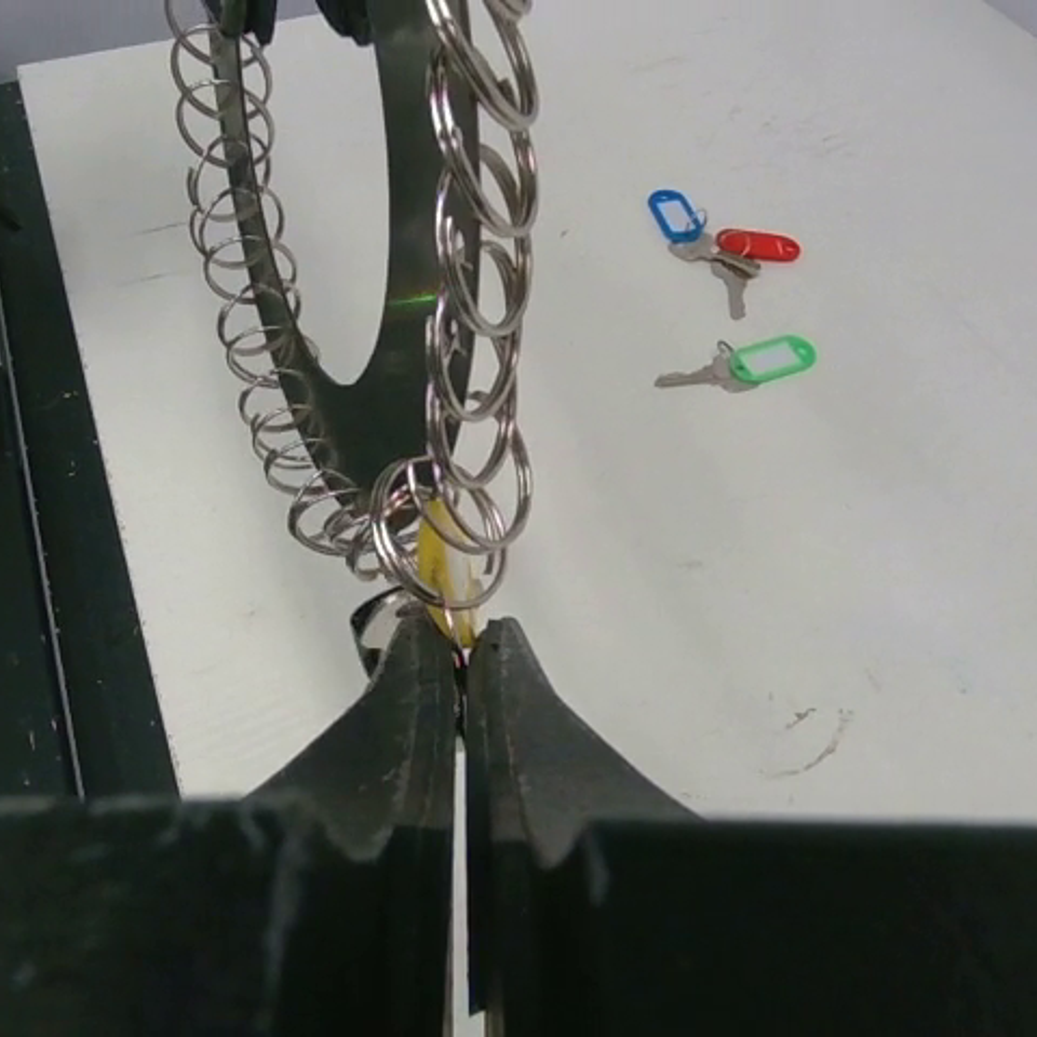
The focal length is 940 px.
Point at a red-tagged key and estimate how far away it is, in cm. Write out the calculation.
Location: (759, 247)
Edges: (715, 239), (801, 251)
Apparent span = √((801 − 715)² + (251 − 239)²) = 87 px
Physical span ≈ 4.9 cm
Distance from the camera = focal length × physical span / apparent span = 940 × 4.9 / 87 = 52.9 cm
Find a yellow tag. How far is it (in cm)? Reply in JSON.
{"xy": [454, 621], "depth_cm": 14.0}
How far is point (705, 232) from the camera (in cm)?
53.6
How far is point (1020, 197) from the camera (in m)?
0.566
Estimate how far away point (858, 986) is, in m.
0.029
